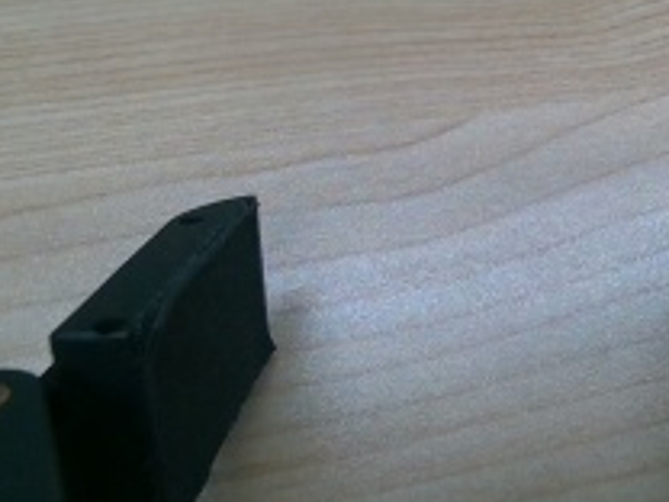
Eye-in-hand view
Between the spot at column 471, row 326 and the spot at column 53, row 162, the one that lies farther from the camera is the spot at column 53, row 162.
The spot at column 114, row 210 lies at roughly 12.2 centimetres from the camera.
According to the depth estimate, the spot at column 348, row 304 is 10.9 centimetres from the camera.
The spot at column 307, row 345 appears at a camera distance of 10.7 centimetres.
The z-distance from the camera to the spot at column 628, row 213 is 10.9 centimetres.
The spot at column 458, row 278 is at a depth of 10.9 centimetres.
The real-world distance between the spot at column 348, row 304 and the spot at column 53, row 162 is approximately 5.9 centimetres.
